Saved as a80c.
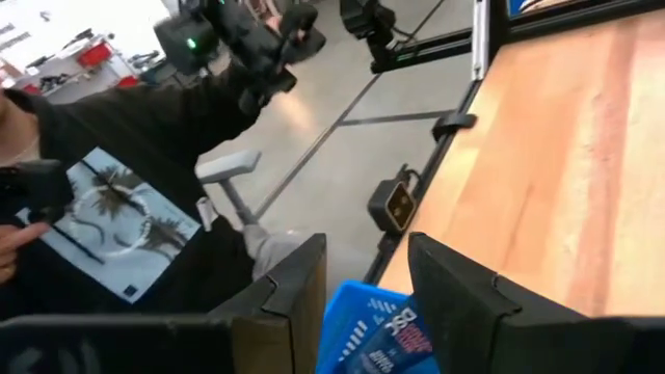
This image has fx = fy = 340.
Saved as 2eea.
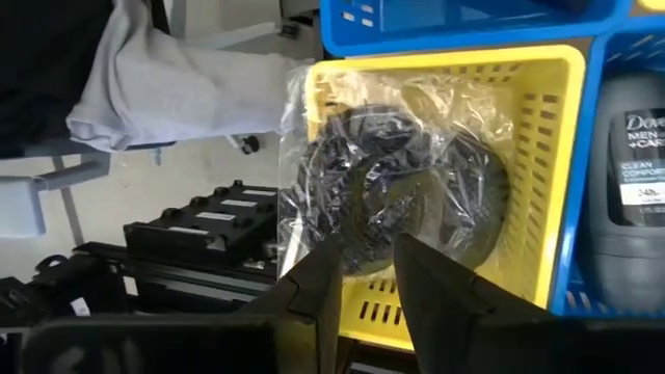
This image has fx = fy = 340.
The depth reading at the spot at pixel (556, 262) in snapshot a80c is 28 centimetres.
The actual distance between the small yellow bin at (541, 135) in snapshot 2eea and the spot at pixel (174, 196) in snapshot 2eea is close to 147 centimetres.
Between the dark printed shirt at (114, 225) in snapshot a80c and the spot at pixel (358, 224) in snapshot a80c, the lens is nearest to the dark printed shirt at (114, 225) in snapshot a80c.
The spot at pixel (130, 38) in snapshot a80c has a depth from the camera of 418 centimetres.
